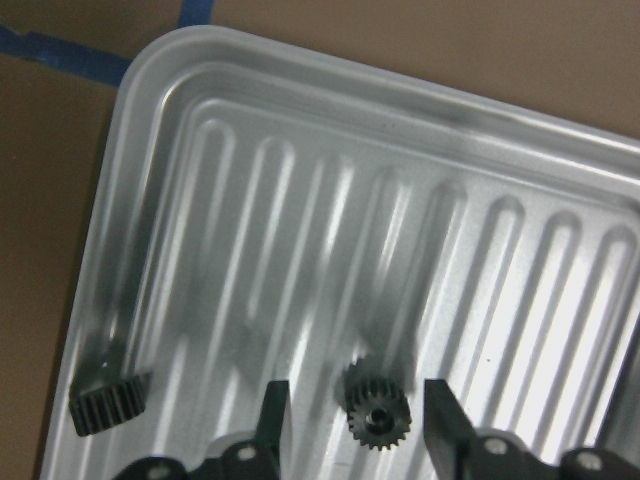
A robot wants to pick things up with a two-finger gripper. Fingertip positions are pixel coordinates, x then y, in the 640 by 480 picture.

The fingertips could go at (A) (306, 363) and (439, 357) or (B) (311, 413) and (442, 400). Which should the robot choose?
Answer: B

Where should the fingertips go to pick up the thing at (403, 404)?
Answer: [[316, 423], [437, 392]]

